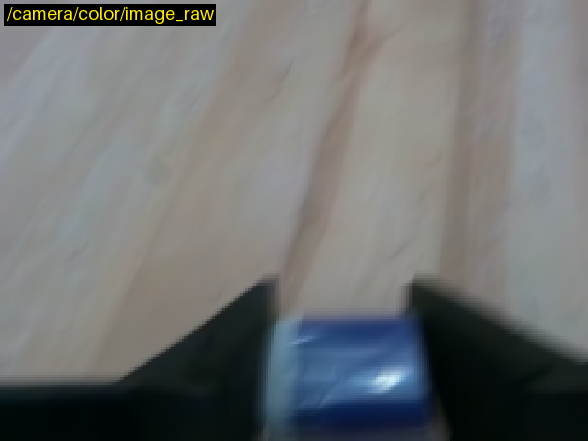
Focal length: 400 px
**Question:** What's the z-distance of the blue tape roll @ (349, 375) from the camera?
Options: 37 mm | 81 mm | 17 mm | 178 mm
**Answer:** 81 mm

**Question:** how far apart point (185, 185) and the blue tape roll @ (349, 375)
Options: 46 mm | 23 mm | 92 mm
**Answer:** 92 mm

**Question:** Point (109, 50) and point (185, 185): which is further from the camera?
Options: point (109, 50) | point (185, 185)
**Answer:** point (109, 50)

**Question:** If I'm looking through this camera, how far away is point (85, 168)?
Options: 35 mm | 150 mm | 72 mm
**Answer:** 150 mm

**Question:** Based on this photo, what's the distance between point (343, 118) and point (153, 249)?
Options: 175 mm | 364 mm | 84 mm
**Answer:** 84 mm

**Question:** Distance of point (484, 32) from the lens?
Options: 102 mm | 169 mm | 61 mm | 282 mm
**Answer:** 169 mm

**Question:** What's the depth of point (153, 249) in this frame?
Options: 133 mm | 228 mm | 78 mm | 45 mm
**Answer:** 133 mm

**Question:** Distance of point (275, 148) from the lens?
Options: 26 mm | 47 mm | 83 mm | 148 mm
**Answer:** 148 mm

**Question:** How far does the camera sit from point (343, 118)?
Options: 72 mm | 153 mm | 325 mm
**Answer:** 153 mm

